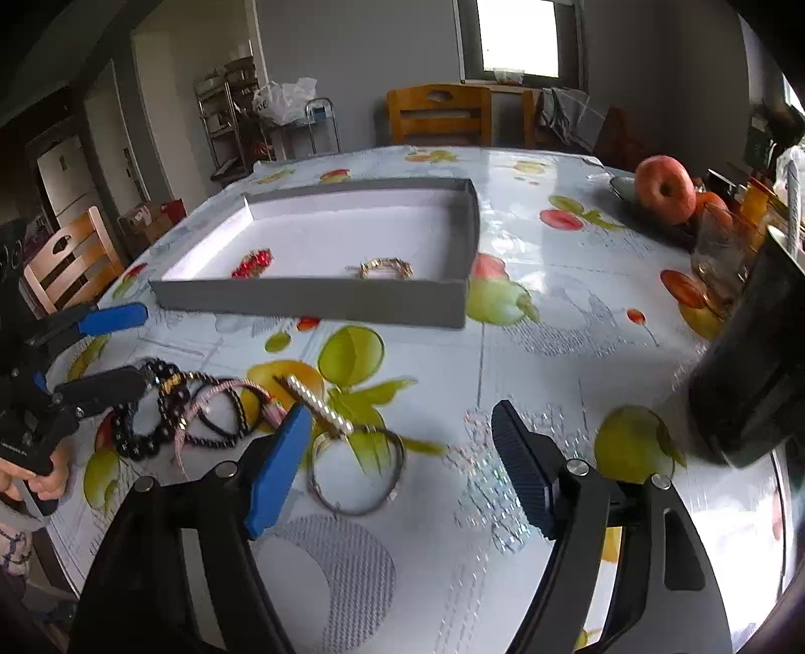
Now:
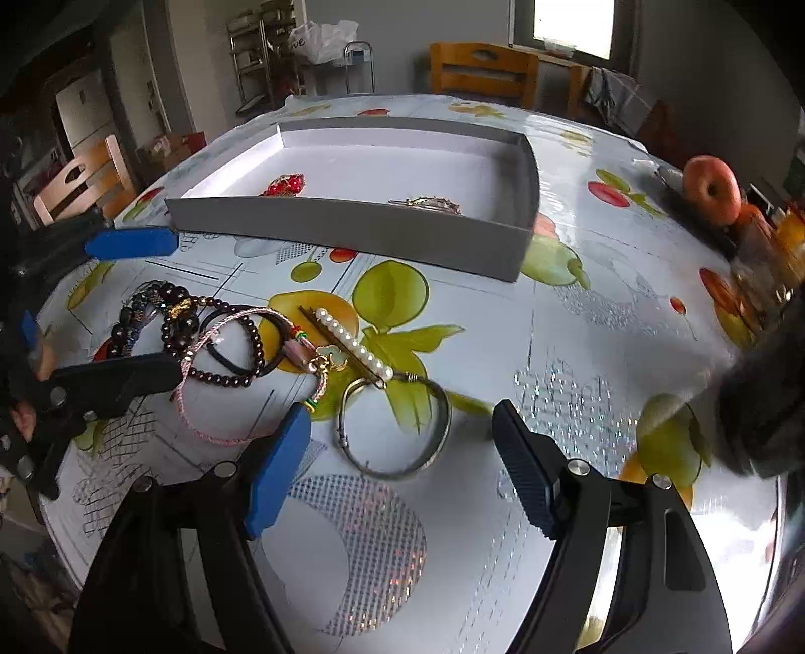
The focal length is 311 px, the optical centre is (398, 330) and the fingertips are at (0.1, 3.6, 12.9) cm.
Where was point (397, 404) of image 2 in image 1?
[360, 452]
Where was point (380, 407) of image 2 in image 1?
[346, 456]
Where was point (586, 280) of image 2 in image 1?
[536, 314]
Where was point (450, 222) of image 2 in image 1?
[397, 287]
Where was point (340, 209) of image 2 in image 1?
[302, 284]
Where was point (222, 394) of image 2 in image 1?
[214, 456]
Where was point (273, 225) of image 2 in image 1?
[246, 302]
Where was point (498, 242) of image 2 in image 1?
[440, 297]
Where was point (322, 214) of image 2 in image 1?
[287, 291]
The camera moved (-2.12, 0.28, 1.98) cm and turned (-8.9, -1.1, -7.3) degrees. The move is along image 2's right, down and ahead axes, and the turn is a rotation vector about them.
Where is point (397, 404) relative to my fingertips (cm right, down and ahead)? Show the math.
In image 1: (360, 452)
Lens distortion: too large to triangulate
Depth by eye ≈ 12.9 cm
Right of the camera = (x − centre x) × depth / focal length = (397 − 398) × 12.9 / 311 = 0.0 cm
Down from the camera = (y − centre y) × depth / focal length = (404 − 330) × 12.9 / 311 = 3.1 cm
Offset = (right, down, depth) − fingertips = (0.0, 3.1, 12.9) − (0.1, 3.6, 12.9) = (-0.1, -0.5, 0.0) cm
Between the fingers? yes
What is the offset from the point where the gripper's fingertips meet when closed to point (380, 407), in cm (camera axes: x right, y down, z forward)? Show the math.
In image 1: (346, 456)
Lens distortion: too large to triangulate
Depth by eye ≈ 12.9 cm
Right of the camera = (x − centre x) × depth / focal length = (380 − 398) × 12.9 / 311 = -0.7 cm
Down from the camera = (y − centre y) × depth / focal length = (407 − 330) × 12.9 / 311 = 3.2 cm
Offset = (right, down, depth) − fingertips = (-0.7, 3.2, 12.9) − (0.1, 3.6, 12.9) = (-0.8, -0.4, 0.0) cm
Between the fingers? yes
